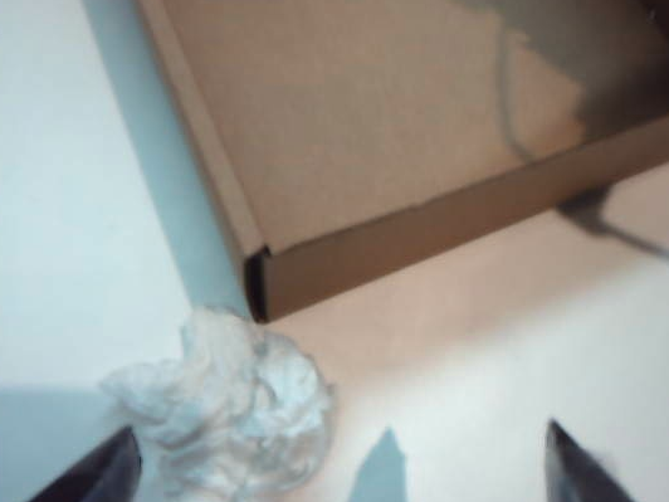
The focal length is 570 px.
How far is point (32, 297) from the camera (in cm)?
16.0
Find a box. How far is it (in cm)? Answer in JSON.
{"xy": [398, 83], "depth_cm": 21.0}
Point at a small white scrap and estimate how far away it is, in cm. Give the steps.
Pixel: (235, 413)
Endpoints: (184, 358), (283, 492)
Span in the image = √((283 - 184)² + (492 - 358)²) = 167 px
Real span ≈ 4.3 cm
Depth = focal length · real span / span in the image = 570 · 4.3 / 167 = 14.7 cm
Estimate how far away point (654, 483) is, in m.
0.176
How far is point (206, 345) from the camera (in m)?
0.148
